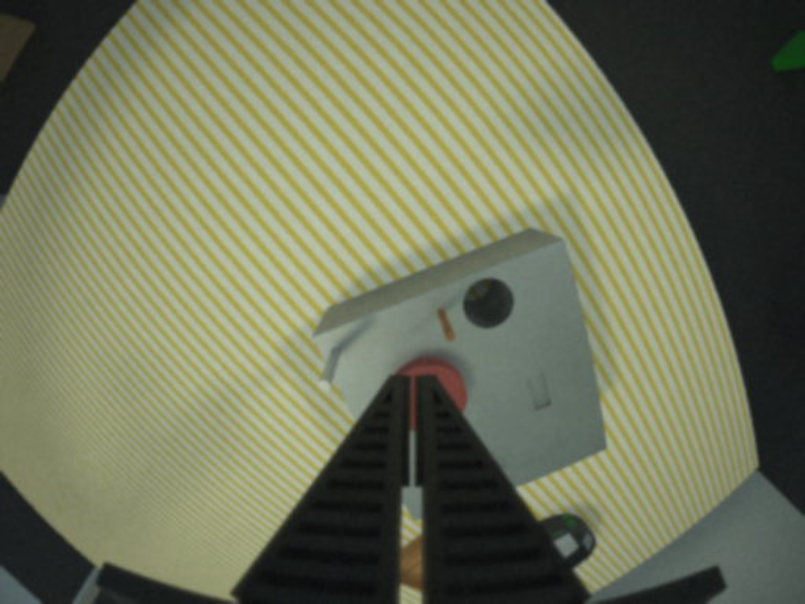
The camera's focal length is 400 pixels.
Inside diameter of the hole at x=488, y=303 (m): 0.03
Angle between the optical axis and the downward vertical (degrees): 16
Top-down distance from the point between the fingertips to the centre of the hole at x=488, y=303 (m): 0.05
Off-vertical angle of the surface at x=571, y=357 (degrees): 90
